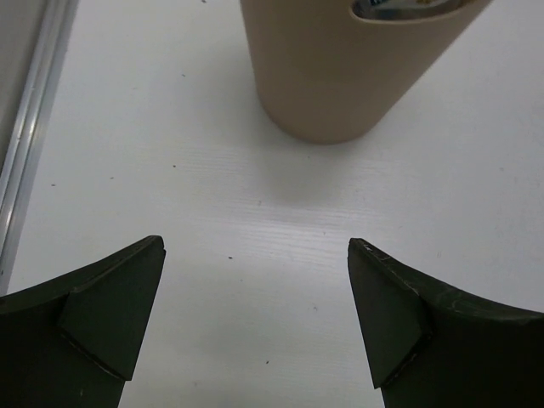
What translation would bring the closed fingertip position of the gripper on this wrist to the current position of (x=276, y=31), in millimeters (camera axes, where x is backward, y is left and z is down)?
(-66, -13, -131)

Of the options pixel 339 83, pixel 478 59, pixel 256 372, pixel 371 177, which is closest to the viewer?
pixel 339 83

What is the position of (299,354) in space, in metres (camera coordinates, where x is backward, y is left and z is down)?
(-0.334, -0.034, 0.147)

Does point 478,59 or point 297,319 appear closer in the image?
point 297,319

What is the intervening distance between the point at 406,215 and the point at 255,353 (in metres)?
0.213

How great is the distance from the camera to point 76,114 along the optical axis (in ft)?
1.262

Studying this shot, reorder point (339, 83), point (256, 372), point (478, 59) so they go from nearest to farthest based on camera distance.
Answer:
point (339, 83) < point (256, 372) < point (478, 59)

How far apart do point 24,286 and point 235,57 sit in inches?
13.60

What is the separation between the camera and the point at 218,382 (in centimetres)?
33.0

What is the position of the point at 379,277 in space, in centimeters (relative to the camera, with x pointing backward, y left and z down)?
(-10.6, -3.6, 2.2)

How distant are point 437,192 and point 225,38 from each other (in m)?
0.302

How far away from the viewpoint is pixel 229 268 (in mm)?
350

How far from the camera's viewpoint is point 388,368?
0.323 ft

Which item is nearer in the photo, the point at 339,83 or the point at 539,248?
the point at 339,83

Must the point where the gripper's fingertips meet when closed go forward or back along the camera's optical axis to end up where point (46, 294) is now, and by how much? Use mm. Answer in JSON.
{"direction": "back", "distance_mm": 66}

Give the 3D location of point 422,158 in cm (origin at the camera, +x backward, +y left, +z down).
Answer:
(-36.7, -17.3, -5.4)

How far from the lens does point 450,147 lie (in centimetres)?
36.9

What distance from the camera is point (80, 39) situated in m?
0.402

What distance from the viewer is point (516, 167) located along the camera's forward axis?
36.4 centimetres

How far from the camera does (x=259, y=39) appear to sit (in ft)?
0.815

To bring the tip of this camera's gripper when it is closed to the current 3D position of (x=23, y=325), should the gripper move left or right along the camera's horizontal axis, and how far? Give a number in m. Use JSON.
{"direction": "left", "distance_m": 0.044}

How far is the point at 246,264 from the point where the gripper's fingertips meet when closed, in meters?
0.206

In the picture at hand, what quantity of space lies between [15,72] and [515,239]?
1.997 feet

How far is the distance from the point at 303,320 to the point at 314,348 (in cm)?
2.9

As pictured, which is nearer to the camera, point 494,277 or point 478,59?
point 494,277

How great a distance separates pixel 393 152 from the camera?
1.210 ft

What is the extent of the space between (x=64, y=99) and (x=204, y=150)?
0.180 meters
